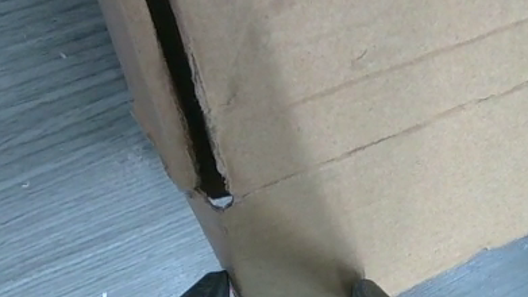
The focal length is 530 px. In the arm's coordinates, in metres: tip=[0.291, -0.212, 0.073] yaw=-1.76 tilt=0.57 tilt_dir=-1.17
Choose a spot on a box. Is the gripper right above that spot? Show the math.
Box: pixel (382, 84)
Going straight down, the gripper lands at: (284, 278)
Error right in the image ≈ 0.019 m
Error up in the image ≈ 0.057 m
Image right, in the arm's axes = (cos(yaw), sin(yaw)) = (cos(-1.76), sin(-1.76)) = (-0.188, -0.982)
Image up, in the arm's axes = (-sin(yaw), cos(yaw)) = (0.982, -0.188)
Move = error right × image right + error up × image up = 0.019 × (-0.188, -0.982) + 0.057 × (0.982, -0.188) = (0.052, -0.029) m
Goal = tip + move = (0.291, -0.212) + (0.052, -0.029) = (0.343, -0.241) m
Length of the move = √(0.052² + (-0.029)²) = 0.060 m
Lined up (within 0.02 m)? 0.060 ≥ 0.02, so no
